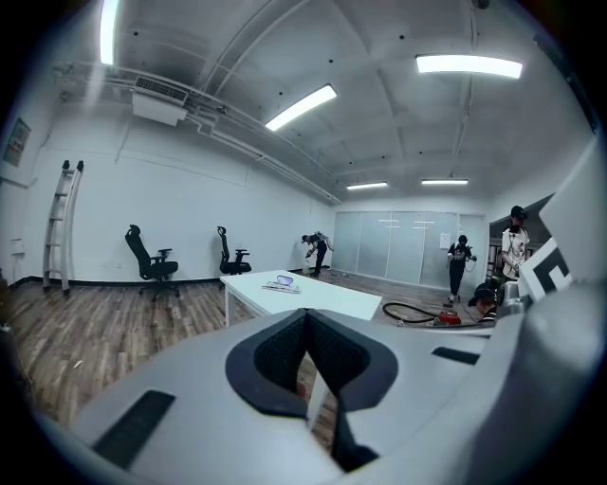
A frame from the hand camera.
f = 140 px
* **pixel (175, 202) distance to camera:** 1.936 m
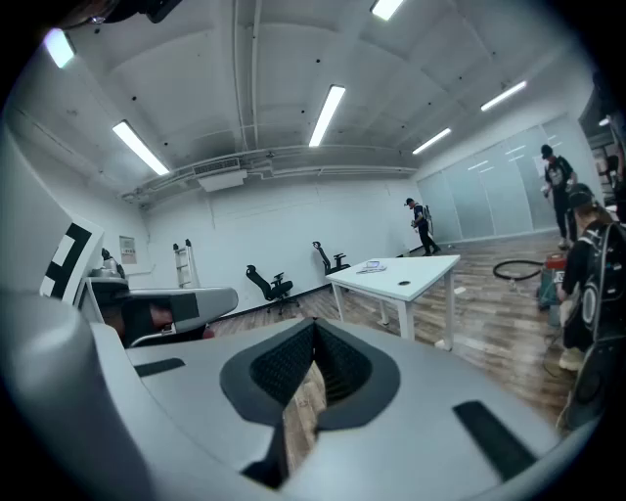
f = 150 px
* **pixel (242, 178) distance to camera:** 2.699 m
